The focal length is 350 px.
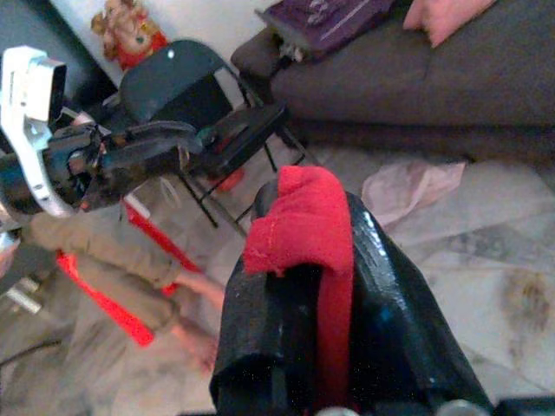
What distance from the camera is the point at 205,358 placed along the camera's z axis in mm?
1047

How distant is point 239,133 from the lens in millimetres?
1160

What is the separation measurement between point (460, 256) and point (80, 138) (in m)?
0.932

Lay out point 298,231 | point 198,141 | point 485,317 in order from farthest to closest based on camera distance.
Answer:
point 485,317
point 198,141
point 298,231

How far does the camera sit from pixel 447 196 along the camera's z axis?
3.485ft

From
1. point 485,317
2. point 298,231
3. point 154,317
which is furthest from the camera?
point 154,317

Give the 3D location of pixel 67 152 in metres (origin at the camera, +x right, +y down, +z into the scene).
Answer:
(-0.154, -0.036, 0.255)

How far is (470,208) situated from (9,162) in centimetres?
105.5

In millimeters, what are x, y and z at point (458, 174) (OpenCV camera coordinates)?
(553, -86, 1069)

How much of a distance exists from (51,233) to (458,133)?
3.733 feet

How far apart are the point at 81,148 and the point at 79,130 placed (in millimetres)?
19

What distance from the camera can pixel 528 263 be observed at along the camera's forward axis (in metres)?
0.837

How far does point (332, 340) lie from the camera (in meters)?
0.060

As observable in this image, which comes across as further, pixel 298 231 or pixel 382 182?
pixel 382 182

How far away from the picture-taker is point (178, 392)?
104.2 cm

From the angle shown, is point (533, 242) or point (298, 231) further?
point (533, 242)

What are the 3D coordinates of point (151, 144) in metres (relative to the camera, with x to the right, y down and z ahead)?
(-0.098, -0.045, 0.272)

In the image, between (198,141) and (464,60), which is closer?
(198,141)

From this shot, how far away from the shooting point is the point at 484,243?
91.3cm

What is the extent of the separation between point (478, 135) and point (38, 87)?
1039 mm

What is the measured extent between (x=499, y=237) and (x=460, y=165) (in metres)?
0.272

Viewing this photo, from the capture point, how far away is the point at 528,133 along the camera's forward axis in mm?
884

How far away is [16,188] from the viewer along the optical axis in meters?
0.257
